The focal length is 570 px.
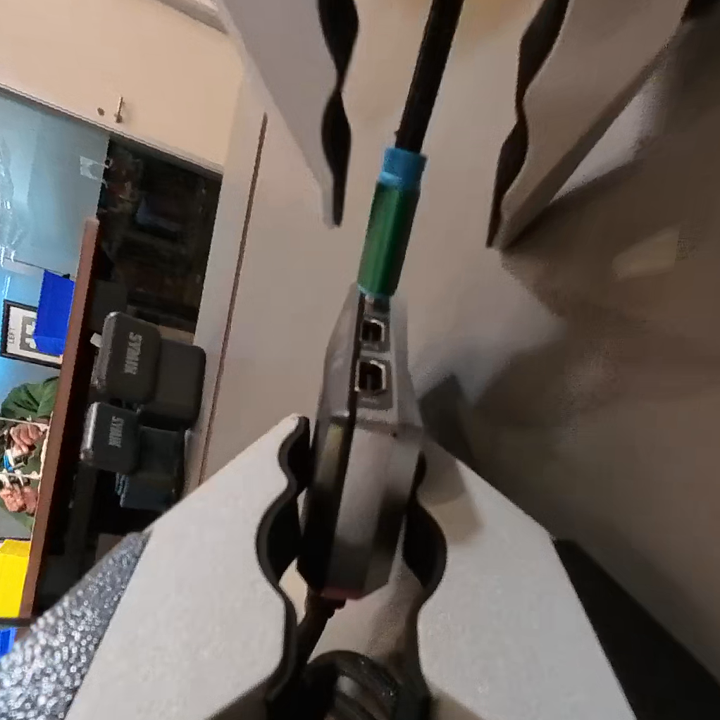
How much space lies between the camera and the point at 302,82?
0.409ft

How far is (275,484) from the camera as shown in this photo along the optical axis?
4.08 inches

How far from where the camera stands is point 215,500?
98mm

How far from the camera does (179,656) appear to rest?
6.6 cm

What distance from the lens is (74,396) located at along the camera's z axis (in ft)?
5.182

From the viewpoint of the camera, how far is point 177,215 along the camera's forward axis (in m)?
4.089

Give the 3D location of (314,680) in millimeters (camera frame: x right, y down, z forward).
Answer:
(-14, 102, 161)

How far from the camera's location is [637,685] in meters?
0.064

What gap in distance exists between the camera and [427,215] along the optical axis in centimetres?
21.2

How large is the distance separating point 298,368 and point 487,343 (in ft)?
0.498

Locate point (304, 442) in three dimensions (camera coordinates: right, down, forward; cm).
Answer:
(-1.2, 2.0, 12.5)

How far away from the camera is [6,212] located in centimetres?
361.6

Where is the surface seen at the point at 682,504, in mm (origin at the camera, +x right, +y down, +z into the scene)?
(56, 26, 96)
